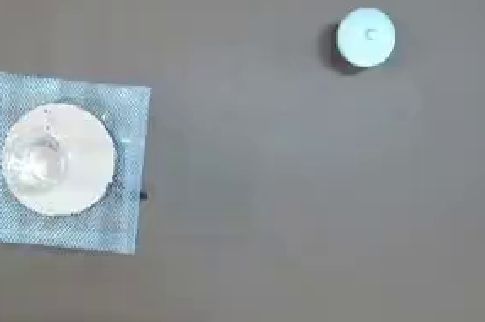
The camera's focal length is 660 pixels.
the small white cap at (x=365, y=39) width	0.055 metres.
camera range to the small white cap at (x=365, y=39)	0.585 metres.
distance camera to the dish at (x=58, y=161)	0.479 metres.
